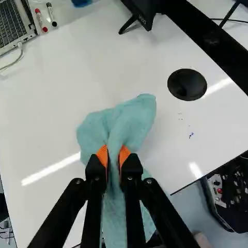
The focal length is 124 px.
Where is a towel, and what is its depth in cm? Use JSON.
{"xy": [121, 126], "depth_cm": 17.8}
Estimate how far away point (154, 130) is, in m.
0.272
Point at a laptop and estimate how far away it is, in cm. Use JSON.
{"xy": [6, 25], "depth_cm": 41.9}
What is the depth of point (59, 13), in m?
0.421
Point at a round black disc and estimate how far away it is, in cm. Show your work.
Pixel: (188, 84)
Edges: (167, 84), (207, 84)
Size in pixels = 207 − 167 = 40 px
True size ≈ 9.0 cm
Depth = focal length × true size / size in pixels = 124 × 9.0 / 40 = 27.9 cm
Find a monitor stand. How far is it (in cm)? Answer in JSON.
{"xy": [143, 13], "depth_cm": 28.3}
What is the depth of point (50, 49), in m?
0.377
